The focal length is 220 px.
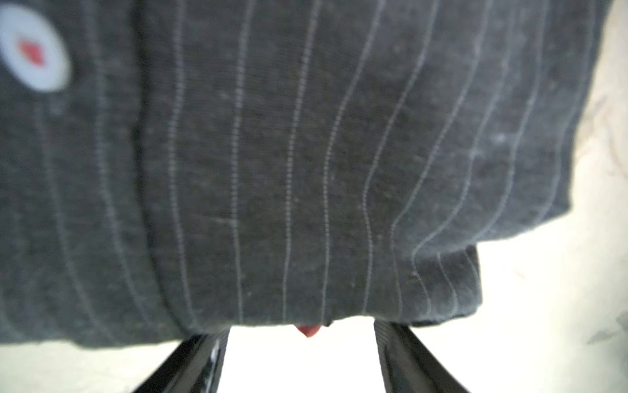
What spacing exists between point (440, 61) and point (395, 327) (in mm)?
75

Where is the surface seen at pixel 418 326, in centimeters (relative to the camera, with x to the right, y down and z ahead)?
(4.0, 4.3, 7.4)

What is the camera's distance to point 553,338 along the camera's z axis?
0.545 feet

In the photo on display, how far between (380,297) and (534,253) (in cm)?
12.8

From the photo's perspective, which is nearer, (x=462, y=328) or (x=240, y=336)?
(x=240, y=336)

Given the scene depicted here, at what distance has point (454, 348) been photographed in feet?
0.478

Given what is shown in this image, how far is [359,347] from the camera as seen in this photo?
0.128 metres

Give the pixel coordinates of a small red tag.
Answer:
(308, 330)

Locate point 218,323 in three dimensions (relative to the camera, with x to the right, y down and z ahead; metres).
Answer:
(-0.029, 0.043, 0.076)

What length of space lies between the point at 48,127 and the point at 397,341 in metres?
0.109

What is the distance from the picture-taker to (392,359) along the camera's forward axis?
0.256 feet

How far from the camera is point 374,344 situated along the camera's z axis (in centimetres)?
12.9

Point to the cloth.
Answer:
[305,153]

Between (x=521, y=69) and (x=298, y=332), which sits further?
(x=298, y=332)

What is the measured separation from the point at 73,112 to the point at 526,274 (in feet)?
0.732

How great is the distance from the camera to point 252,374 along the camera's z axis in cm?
11.7

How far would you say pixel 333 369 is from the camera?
0.128m

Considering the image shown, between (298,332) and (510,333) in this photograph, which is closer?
(298,332)

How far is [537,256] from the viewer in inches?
5.35
